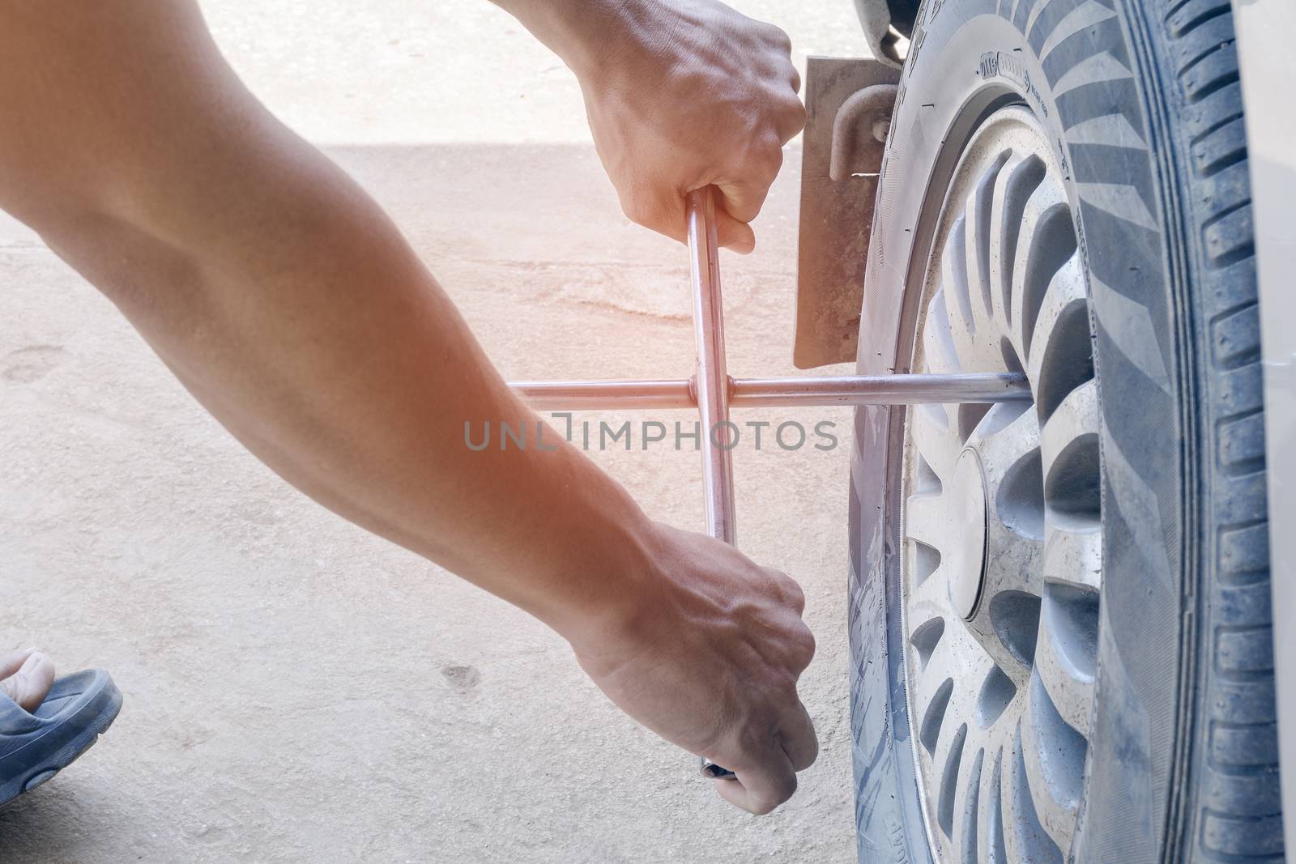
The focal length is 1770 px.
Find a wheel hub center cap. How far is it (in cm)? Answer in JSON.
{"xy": [967, 533], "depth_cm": 109.8}
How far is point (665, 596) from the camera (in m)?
0.917
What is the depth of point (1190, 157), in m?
0.805
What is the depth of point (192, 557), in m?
1.616
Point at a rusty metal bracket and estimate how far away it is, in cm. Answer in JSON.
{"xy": [839, 202], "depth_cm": 143.7}
